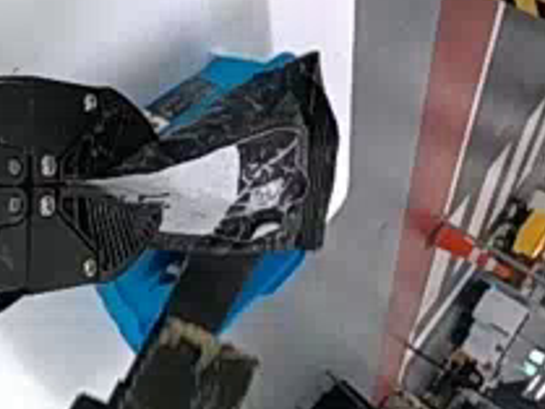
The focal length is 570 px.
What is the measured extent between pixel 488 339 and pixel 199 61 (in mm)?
8116

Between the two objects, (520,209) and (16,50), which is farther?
(520,209)

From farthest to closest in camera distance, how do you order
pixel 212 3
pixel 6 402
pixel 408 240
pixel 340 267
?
1. pixel 408 240
2. pixel 340 267
3. pixel 6 402
4. pixel 212 3

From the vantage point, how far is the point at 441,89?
3277 millimetres

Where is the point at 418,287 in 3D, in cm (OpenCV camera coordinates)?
(142.1, 80.9, 537.5)

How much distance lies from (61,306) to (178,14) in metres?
0.276

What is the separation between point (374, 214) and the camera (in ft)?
11.397

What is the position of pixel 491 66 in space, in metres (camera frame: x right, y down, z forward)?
(1.505, -0.951, 3.701)

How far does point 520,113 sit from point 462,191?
972mm

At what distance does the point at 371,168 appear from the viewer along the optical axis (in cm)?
306.3

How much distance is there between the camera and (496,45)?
3.557m

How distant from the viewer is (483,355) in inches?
305.08

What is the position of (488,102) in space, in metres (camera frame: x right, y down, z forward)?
(1.648, -0.775, 4.114)

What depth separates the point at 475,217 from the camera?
5949 millimetres

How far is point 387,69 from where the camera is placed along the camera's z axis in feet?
8.528

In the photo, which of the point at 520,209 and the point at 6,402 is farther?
the point at 520,209

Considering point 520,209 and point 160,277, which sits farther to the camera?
point 520,209

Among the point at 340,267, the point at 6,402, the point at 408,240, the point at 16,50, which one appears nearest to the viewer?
the point at 16,50

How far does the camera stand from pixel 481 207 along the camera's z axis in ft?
19.090

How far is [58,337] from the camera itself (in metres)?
0.548

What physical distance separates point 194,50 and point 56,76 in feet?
0.415

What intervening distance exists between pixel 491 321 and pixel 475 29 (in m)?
5.578

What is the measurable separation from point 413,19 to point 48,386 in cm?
239.2
